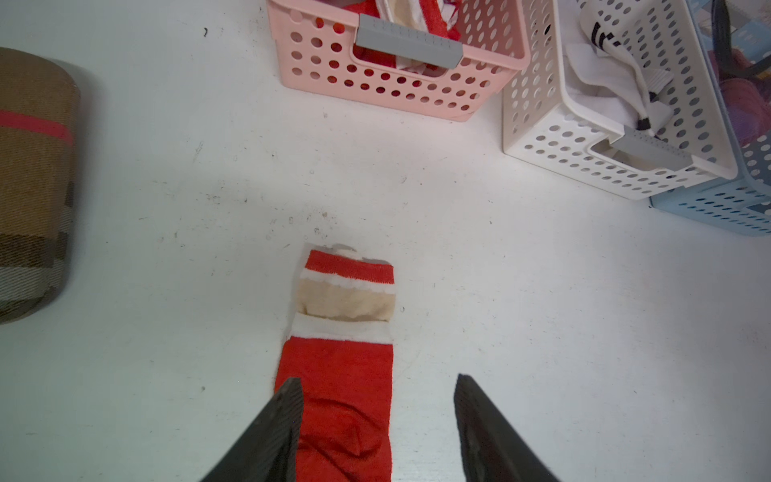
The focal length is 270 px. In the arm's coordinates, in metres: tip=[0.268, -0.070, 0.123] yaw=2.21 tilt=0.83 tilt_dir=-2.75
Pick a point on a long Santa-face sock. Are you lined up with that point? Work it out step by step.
Long Santa-face sock: pixel (338, 348)
Going straight down, the gripper lands at: (342, 362)
Gap right in the image ≈ -0.003 m
Gap up in the image ≈ 0.008 m
Image right, in the arm's axes = (cos(yaw), sin(yaw)) = (cos(2.21), sin(2.21)) = (-0.597, 0.803)
Image up, in the arm's axes = (-sin(yaw), cos(yaw)) = (-0.803, -0.597)
Move = gap right × image right + gap up × image up = -0.003 × (-0.597, 0.803) + 0.008 × (-0.803, -0.597) = (-0.005, -0.007) m
Target = tip + move = (0.268, -0.070) + (-0.005, -0.007) = (0.263, -0.077) m
Distance to move = √((-0.005)² + (-0.007)²) = 0.009 m
Lined up (within 0.02 m)? 0.009 < 0.02, so yes
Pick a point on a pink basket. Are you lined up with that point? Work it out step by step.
Pink basket: pixel (311, 27)
Going straight down, the gripper lands at: (342, 362)
Gap right in the image ≈ -0.038 m
Gap up in the image ≈ 0.209 m
Image right, in the arm's axes = (cos(yaw), sin(yaw)) = (cos(2.21), sin(2.21)) = (-0.597, 0.803)
Image up, in the arm's axes = (-sin(yaw), cos(yaw)) = (-0.803, -0.597)
Move = gap right × image right + gap up × image up = -0.038 × (-0.597, 0.803) + 0.209 × (-0.803, -0.597) = (-0.145, -0.155) m
Target = tip + move = (0.268, -0.070) + (-0.145, -0.155) = (0.123, -0.225) m
Distance to move = √((-0.145)² + (-0.155)²) = 0.212 m
Lined up (within 0.02 m)? 0.212 ≥ 0.02, so no
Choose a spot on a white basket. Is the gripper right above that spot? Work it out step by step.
White basket: pixel (552, 131)
Going straight down, the gripper lands at: (342, 362)
Gap right in the image ≈ 0.181 m
Gap up in the image ≈ 0.183 m
Image right, in the arm's axes = (cos(yaw), sin(yaw)) = (cos(2.21), sin(2.21)) = (-0.597, 0.803)
Image up, in the arm's axes = (-sin(yaw), cos(yaw)) = (-0.803, -0.597)
Move = gap right × image right + gap up × image up = 0.181 × (-0.597, 0.803) + 0.183 × (-0.803, -0.597) = (-0.255, 0.036) m
Target = tip + move = (0.268, -0.070) + (-0.255, 0.036) = (0.013, -0.034) m
Distance to move = √((-0.255)² + 0.036²) = 0.258 m
Lined up (within 0.02 m)? 0.258 ≥ 0.02, so no
